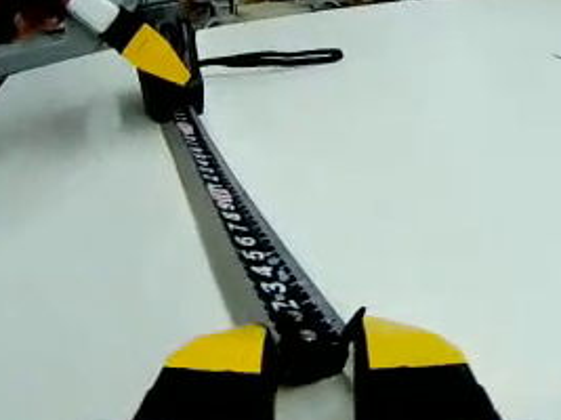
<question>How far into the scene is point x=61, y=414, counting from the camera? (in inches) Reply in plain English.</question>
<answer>Point x=61, y=414 sits 4.6 inches from the camera.</answer>
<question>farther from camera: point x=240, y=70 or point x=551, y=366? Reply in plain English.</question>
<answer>As for point x=240, y=70 and point x=551, y=366, the farther away is point x=240, y=70.</answer>
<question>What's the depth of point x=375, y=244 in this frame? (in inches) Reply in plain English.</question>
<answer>Relative to the camera, point x=375, y=244 sits at a depth of 6.9 inches.</answer>
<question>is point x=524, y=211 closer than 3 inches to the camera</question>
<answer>no</answer>
